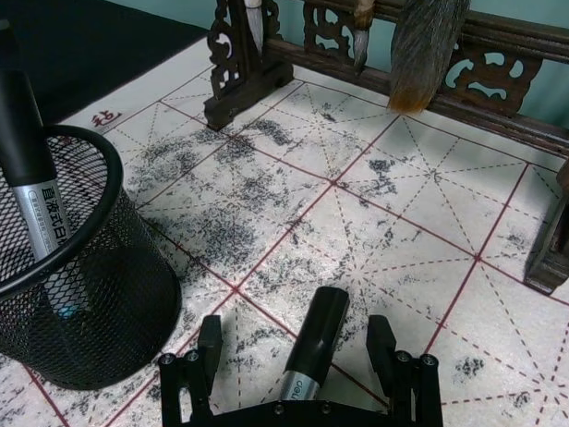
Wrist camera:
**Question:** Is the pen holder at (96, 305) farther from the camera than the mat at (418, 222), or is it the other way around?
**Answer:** mat

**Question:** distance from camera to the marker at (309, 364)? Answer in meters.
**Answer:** 0.164

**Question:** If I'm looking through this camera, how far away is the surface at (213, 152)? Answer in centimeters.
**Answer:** 28.3

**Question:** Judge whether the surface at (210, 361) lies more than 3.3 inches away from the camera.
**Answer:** Yes

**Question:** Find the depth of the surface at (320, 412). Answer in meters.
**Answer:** 0.107

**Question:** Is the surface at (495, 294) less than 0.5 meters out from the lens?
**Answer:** Yes

